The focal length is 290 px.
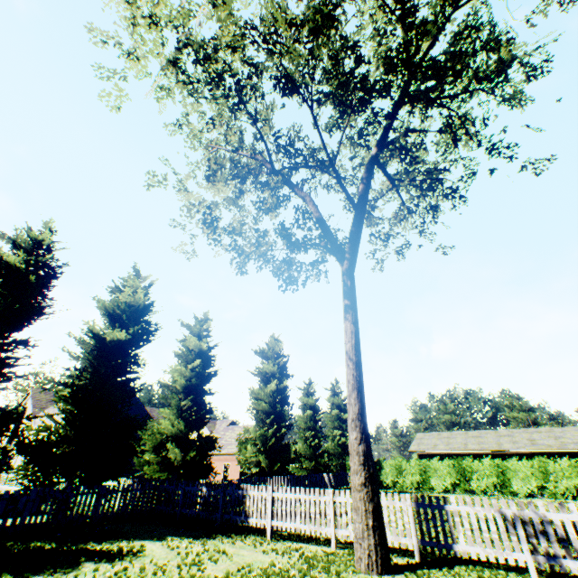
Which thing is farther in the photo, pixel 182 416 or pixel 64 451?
pixel 182 416

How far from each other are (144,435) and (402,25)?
947 inches

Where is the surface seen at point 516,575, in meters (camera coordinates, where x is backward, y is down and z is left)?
(-6.69, 6.64, -5.26)

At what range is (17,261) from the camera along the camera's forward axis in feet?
40.9

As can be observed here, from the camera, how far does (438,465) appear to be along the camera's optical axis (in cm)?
2842

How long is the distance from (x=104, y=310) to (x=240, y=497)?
39.4 ft

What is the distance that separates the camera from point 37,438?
40.3ft

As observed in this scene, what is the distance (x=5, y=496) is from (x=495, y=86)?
83.1ft

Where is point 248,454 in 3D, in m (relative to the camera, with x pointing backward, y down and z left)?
(-23.86, 13.68, 3.32)

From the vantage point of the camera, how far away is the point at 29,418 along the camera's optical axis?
12.0m

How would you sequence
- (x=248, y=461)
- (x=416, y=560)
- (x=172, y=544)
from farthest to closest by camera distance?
(x=248, y=461) → (x=172, y=544) → (x=416, y=560)

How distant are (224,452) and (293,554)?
132 feet

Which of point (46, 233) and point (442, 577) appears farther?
point (46, 233)

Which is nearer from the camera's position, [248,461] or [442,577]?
[442,577]

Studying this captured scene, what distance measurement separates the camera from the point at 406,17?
991 cm

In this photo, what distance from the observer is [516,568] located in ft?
22.9

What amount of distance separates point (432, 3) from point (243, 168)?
961 centimetres

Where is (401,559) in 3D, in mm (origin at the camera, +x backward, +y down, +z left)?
(-7719, 7224, -3003)

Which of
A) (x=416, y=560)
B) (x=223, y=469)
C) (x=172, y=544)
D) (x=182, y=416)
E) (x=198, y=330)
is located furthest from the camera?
(x=223, y=469)

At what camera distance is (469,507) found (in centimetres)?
745

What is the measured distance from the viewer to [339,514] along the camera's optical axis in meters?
9.08

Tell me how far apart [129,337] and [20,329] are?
435 cm

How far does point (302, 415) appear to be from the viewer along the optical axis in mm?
32375
